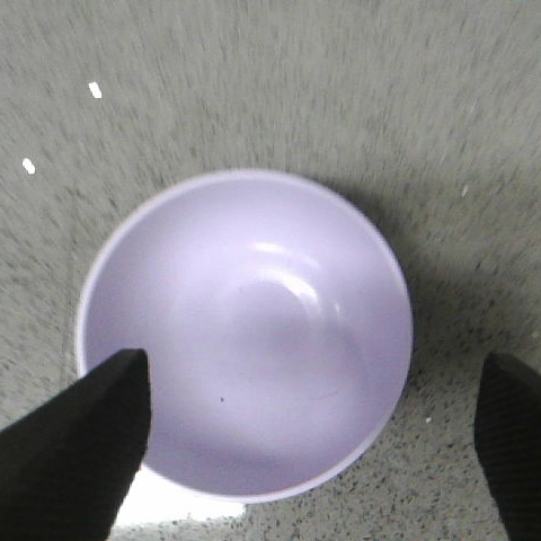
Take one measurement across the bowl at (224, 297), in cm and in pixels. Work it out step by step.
Actual size ≈ 13.2 cm
Endpoints: (154, 198), (346, 467)
Size in the image = √((346 - 154)² + (467 - 198)²) = 330 px
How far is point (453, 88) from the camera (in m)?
0.316
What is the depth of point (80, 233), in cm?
28.5
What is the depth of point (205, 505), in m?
0.263
